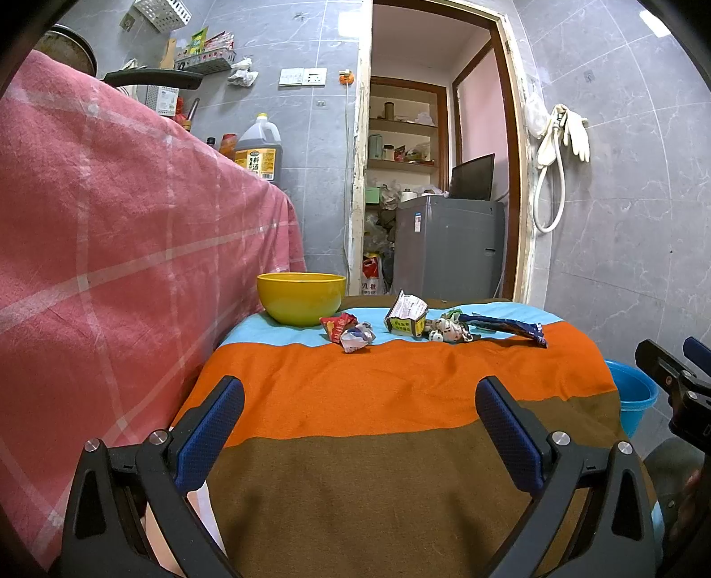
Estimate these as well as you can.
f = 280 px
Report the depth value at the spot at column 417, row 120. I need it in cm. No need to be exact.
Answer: 198
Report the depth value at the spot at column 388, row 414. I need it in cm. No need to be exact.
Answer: 19
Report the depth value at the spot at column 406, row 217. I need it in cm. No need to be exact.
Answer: 154
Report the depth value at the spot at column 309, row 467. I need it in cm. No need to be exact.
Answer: 14
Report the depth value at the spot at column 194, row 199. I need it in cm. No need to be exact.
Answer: 23
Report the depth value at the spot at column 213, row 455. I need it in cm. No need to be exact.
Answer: 7
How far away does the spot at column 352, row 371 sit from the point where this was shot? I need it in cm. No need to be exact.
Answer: 24
